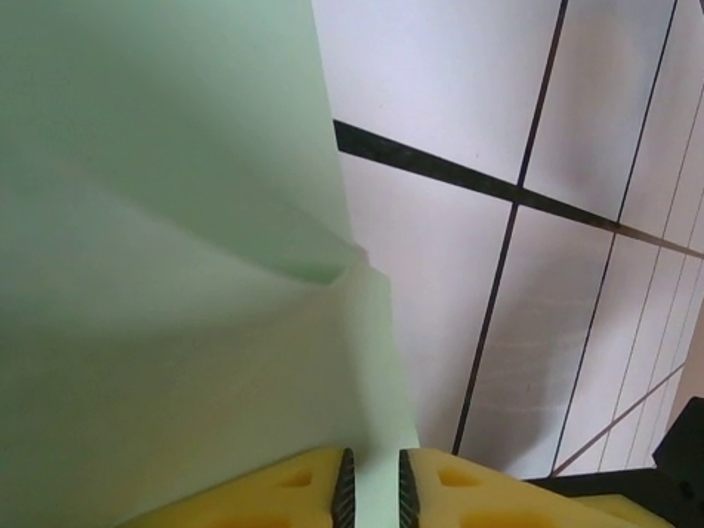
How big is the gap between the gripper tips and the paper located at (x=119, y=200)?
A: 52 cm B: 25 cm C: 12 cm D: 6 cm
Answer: D
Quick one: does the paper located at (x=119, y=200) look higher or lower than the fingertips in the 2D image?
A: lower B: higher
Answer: B
